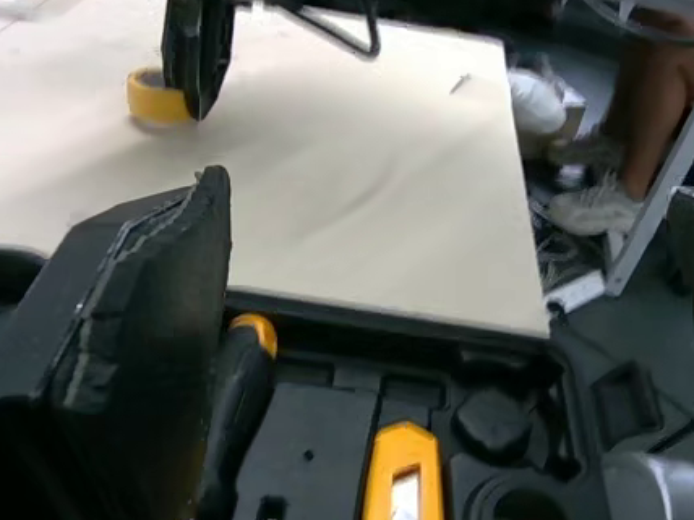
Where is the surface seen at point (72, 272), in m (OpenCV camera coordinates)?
(-0.027, 0.001, 0.066)

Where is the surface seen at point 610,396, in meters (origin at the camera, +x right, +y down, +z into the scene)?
(0.099, 0.051, 0.231)

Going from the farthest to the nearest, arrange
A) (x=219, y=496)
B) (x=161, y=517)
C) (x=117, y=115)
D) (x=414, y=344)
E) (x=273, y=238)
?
(x=117, y=115)
(x=273, y=238)
(x=414, y=344)
(x=219, y=496)
(x=161, y=517)

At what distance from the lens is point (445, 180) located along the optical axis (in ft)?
1.30

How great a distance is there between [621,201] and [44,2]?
4.120 feet

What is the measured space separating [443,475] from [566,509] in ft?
0.14

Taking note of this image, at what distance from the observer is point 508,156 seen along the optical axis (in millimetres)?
430

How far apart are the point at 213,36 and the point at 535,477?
0.30 meters

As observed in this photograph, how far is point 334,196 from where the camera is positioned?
366 mm

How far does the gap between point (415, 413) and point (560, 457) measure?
5.6cm

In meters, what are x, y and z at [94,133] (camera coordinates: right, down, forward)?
(-0.150, -0.076, 0.393)

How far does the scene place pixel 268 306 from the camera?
260mm

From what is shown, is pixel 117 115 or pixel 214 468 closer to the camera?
pixel 214 468

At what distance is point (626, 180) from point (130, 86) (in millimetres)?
1307

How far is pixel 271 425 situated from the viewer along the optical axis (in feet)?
0.74

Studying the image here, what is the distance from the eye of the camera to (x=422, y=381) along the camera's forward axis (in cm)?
26.0

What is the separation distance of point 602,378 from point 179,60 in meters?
0.29

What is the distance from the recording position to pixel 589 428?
0.23 meters

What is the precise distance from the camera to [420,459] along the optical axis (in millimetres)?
223

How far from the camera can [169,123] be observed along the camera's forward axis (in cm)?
41.0

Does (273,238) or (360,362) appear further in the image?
(273,238)

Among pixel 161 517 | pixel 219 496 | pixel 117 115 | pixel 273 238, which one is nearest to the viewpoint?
pixel 161 517

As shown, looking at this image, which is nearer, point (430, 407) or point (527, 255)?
point (430, 407)
